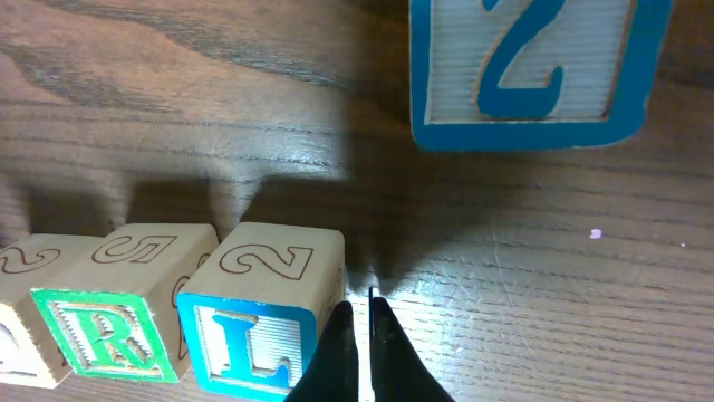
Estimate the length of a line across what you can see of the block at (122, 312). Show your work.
Physical span ≈ 3.9 cm
Endpoints: (119, 377), (127, 225)
Span in pixels = √((127 - 119)² + (377 - 225)²) = 152 px
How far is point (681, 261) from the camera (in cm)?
8.4
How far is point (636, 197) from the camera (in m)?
0.080
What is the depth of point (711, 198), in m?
0.077
